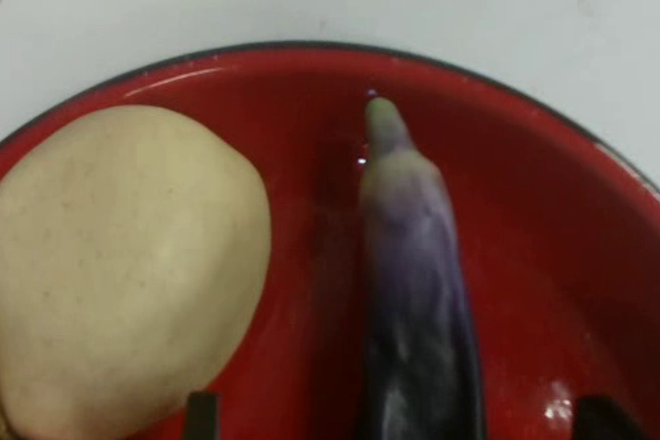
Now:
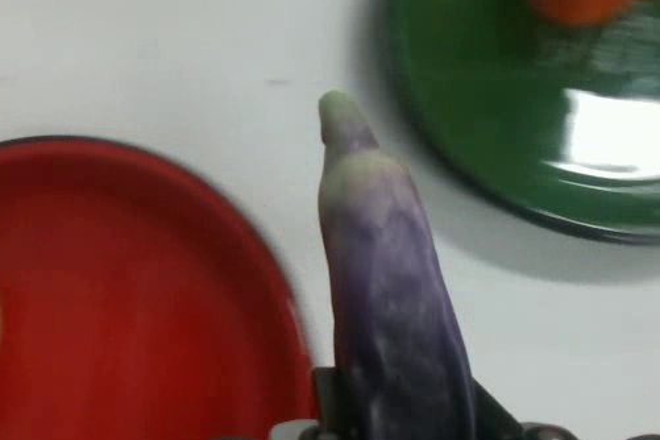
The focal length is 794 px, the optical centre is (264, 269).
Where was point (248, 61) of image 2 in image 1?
out of view
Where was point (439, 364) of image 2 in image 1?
moved
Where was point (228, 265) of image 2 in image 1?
[620, 362]
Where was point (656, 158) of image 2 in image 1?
out of view
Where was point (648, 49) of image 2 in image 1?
out of view
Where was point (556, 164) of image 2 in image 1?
out of view
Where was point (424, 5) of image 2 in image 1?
out of view
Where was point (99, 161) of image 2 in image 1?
[495, 118]
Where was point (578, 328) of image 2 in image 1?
out of view
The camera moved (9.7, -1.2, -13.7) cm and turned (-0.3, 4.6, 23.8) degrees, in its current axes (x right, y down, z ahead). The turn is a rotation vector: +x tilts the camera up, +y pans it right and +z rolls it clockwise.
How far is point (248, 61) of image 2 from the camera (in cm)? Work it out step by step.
In image 1: out of view, so can't triangulate
Depth by eye ~ 39.1 cm
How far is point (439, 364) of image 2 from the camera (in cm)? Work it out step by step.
In image 1: it moved, so can't triangulate
Depth by eye ~ 14.6 cm
